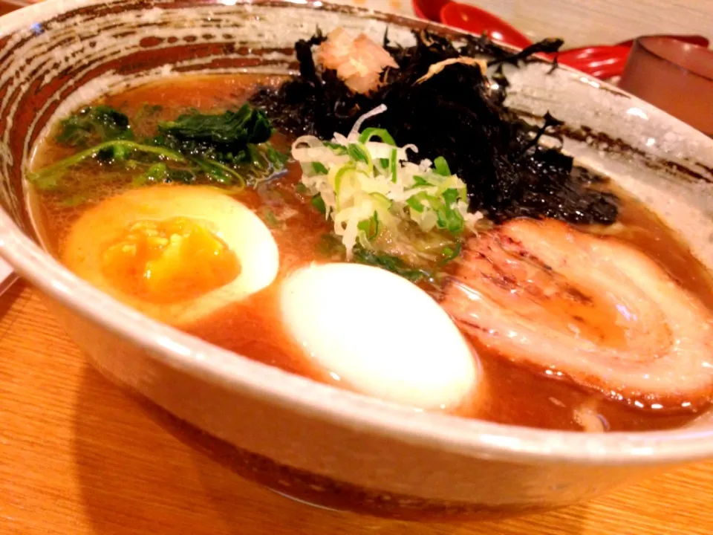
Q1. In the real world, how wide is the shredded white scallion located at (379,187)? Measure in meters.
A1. 0.053 m

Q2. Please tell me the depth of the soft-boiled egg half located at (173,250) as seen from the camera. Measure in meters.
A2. 0.211 m

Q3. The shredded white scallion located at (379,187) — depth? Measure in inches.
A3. 9.4 in

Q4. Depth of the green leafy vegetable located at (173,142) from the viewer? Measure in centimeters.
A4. 25.3 cm

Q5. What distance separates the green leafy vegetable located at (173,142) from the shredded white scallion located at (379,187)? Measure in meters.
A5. 0.062 m

